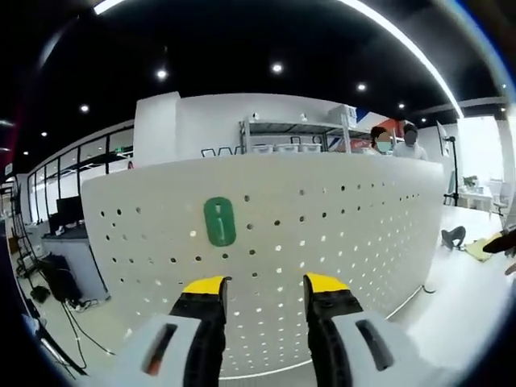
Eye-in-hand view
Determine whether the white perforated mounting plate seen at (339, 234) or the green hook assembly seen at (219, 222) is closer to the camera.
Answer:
the green hook assembly
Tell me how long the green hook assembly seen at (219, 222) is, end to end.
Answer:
4.5 cm
